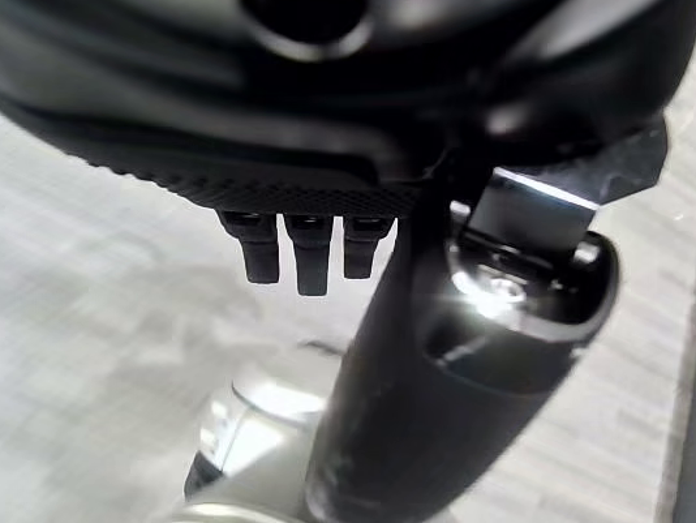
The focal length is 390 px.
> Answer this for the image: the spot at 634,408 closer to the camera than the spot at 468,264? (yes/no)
No.
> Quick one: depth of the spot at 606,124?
Roughly 0.057 m.
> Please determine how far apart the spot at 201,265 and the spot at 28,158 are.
Approximately 0.252 m.
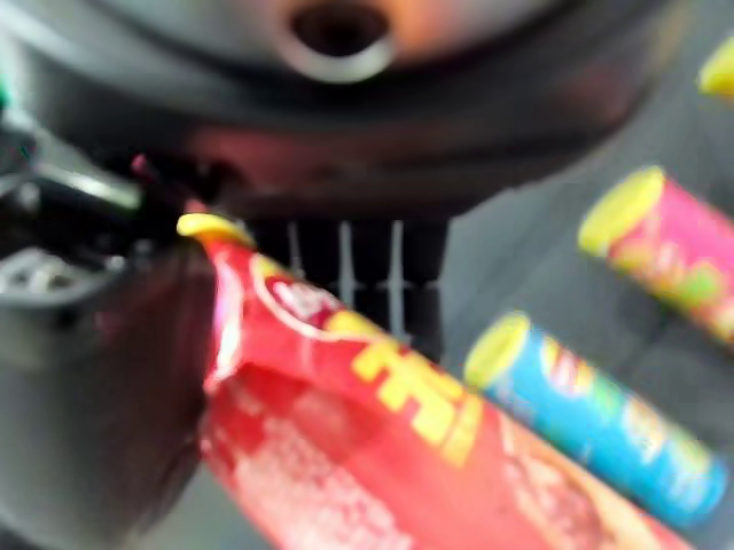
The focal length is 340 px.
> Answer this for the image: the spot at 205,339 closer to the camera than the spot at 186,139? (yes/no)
No.
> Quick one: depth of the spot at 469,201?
Roughly 0.069 m.
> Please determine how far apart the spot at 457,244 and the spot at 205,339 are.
Approximately 0.390 m.
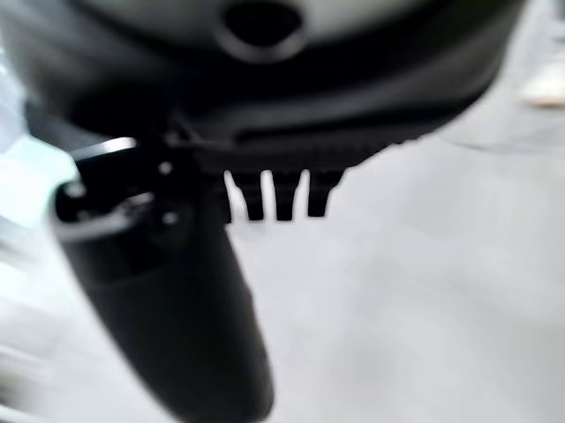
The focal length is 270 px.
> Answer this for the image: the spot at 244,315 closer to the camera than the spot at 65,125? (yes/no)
No.
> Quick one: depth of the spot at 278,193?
Roughly 0.157 m.
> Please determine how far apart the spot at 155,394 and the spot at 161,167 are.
Approximately 0.058 m.
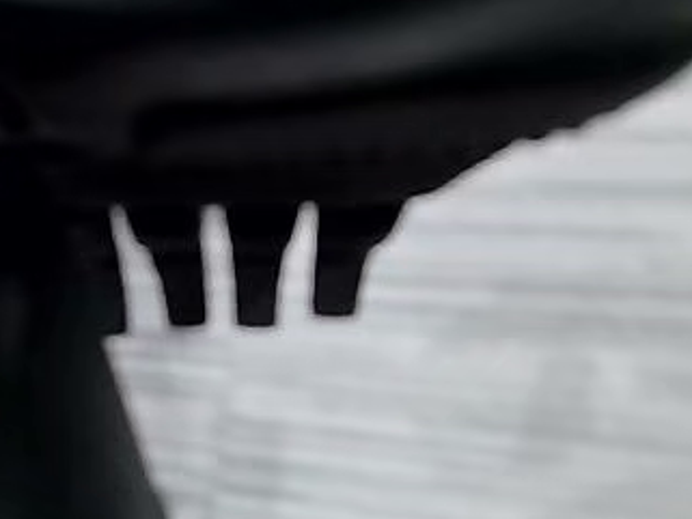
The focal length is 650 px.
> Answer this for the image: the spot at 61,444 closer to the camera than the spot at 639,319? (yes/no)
Yes.
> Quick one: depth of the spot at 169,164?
Roughly 0.064 m.
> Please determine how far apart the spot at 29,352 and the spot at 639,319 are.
Approximately 0.660 m.
